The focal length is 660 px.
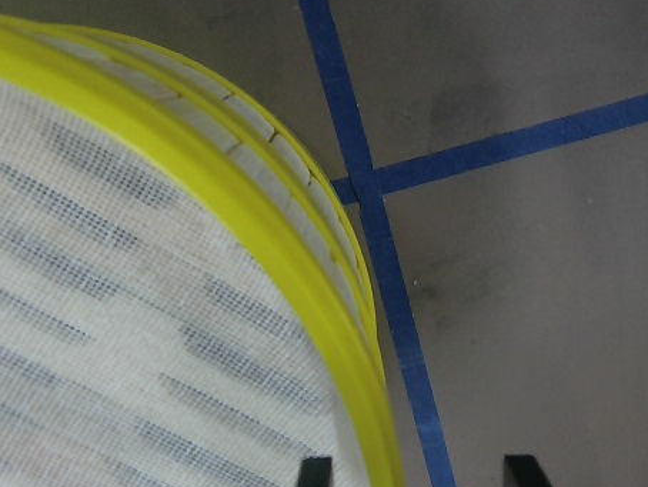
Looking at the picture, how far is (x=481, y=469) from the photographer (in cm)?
27.3

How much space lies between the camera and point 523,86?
234 millimetres

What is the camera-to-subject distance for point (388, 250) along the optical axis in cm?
25.0

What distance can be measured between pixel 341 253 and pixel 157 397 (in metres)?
0.059

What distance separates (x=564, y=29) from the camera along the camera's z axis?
0.229 m

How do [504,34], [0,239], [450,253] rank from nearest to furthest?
[0,239] < [504,34] < [450,253]

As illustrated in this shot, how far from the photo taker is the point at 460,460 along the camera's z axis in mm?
272

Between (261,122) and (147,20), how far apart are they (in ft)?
0.192

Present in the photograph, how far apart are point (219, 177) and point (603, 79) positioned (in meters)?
0.171

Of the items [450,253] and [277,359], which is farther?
[450,253]

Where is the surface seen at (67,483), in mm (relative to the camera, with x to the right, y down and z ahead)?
(-67, 63, 177)

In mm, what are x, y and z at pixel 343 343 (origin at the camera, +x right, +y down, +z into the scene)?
(4, 19, 125)

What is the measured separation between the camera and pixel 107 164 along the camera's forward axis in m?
0.154

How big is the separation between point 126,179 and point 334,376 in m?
0.068

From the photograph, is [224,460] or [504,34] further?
[504,34]

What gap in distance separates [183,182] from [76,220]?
52 millimetres

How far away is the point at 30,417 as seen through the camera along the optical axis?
0.172 metres

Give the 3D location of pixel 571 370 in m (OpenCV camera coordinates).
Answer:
(0.101, 0.052, 0.262)

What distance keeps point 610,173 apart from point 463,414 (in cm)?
11.2

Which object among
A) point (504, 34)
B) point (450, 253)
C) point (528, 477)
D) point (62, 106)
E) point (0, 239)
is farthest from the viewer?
point (450, 253)

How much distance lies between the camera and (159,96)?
0.134 meters

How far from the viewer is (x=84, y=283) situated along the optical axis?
0.163 metres
